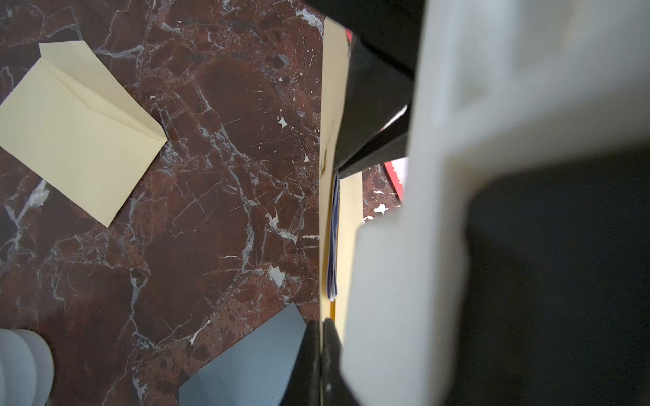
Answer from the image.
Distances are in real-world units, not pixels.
The vector from the spot at pixel x=201, y=182 to the spot at pixel x=199, y=239 has a length of 5.9 cm.
As far as I can tell, the spot at pixel x=199, y=239 is 24.2 cm from the camera.
Between the spot at pixel x=327, y=377 and the spot at pixel x=184, y=77, the one closer to the camera is the spot at pixel x=327, y=377.
